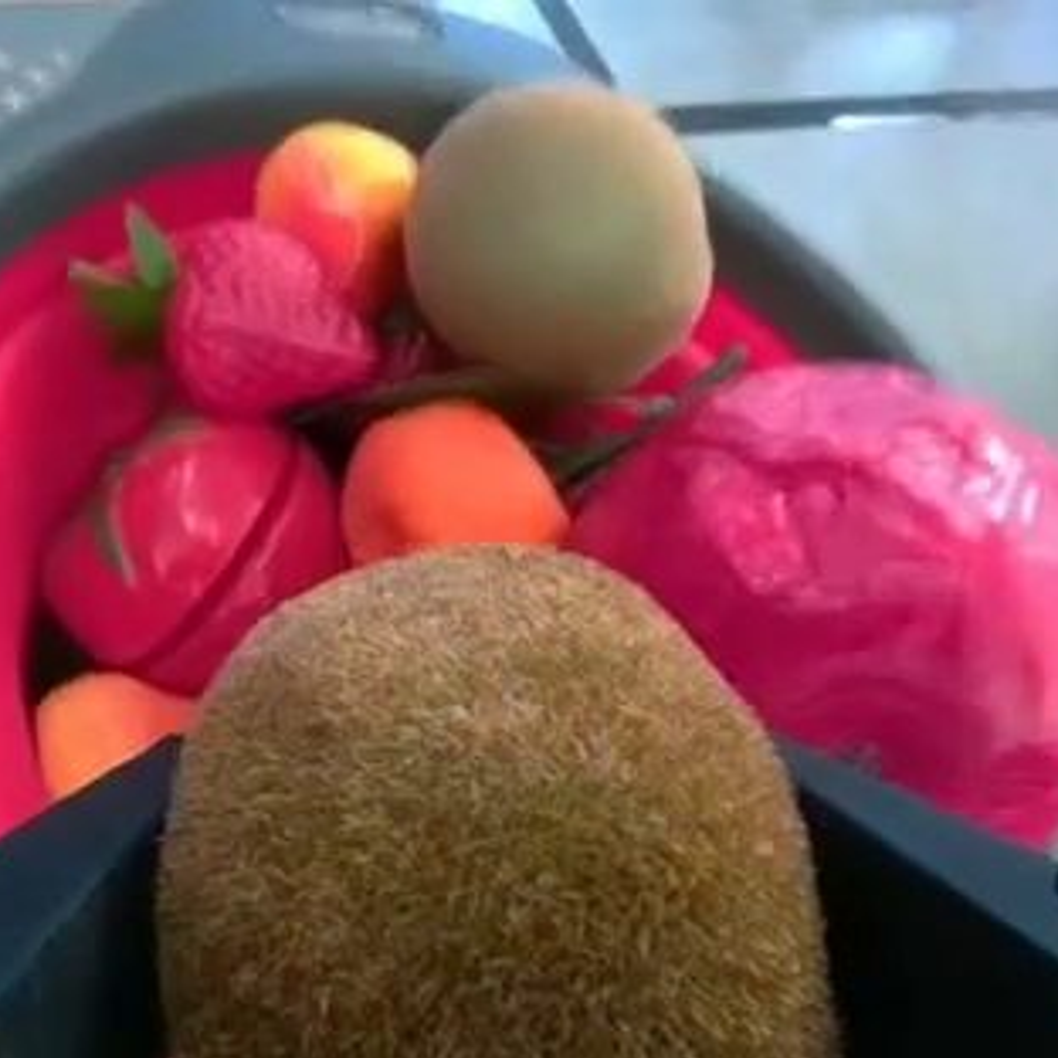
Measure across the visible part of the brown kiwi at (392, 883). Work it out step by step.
True size ≈ 4.7 cm
Edge pixels: (161, 883), (812, 883)
Size in the image = 812 - 161 = 651 px
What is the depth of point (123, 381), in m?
0.196
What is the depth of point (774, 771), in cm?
8.5
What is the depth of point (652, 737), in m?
0.078
